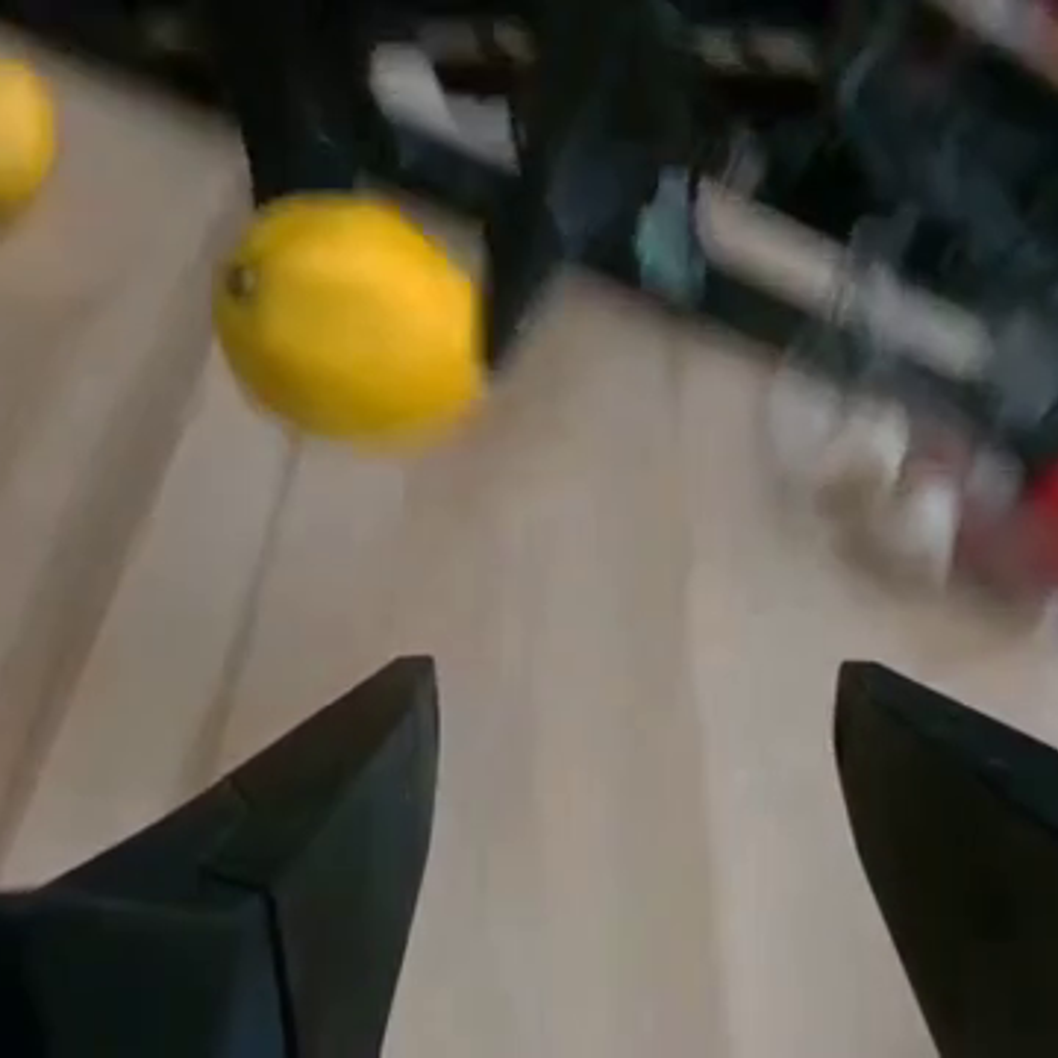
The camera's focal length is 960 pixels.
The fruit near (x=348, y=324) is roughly 5.0 centimetres across.
